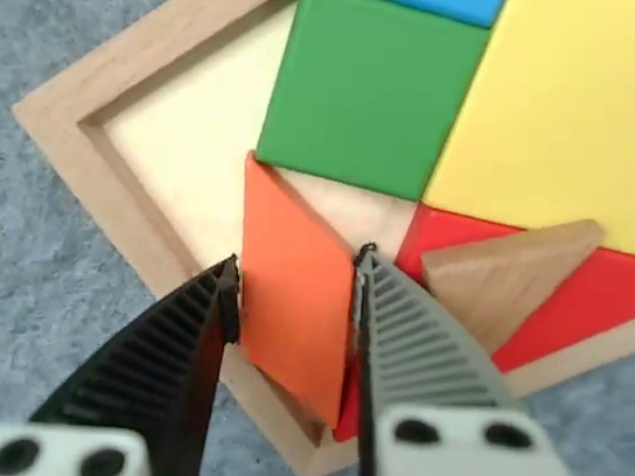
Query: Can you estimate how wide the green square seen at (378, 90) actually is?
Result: Approximately 3.5 cm
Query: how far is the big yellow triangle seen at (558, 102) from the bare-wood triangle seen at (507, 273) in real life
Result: Approximately 3.5 cm
